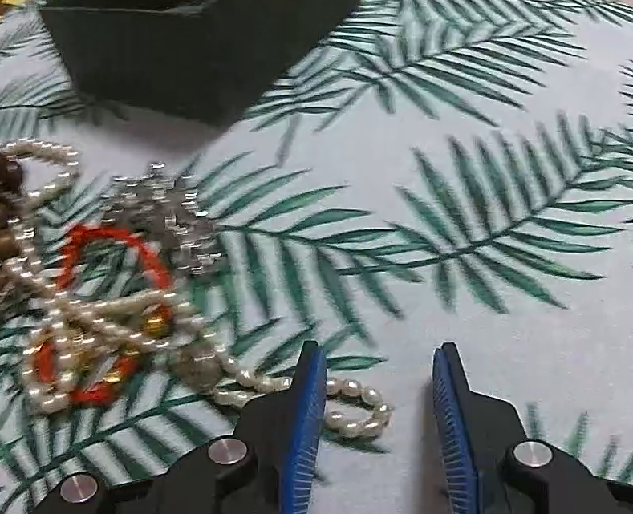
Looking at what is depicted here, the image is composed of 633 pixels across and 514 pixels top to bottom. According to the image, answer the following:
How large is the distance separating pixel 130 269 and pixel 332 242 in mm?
73

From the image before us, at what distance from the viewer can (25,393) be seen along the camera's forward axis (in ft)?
0.47

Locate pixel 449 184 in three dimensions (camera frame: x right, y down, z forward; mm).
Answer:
(47, -26, 171)

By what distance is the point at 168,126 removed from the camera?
0.709 feet

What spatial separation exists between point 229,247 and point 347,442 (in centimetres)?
7.8

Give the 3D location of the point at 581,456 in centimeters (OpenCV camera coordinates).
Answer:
(6.8, 5.4, 10.9)

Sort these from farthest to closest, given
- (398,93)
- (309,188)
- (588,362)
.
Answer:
(398,93) > (309,188) > (588,362)

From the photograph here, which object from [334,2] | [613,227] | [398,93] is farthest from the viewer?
[334,2]

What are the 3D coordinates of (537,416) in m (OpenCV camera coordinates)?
(0.058, 0.044, 0.118)

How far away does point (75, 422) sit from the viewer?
0.448 ft

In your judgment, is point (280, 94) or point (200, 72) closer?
point (200, 72)

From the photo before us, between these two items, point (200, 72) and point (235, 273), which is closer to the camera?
point (235, 273)

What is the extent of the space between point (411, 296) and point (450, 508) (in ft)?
0.21

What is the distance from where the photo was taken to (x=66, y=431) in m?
0.14

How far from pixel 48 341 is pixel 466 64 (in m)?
0.21

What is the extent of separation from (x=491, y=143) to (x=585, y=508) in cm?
14.9

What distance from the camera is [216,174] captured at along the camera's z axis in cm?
19.1

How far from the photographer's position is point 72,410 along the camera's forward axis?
0.14 m

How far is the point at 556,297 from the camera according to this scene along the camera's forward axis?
0.452 feet

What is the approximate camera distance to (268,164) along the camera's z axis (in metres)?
0.19

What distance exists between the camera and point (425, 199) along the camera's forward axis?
168mm

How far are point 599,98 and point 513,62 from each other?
4.6 cm
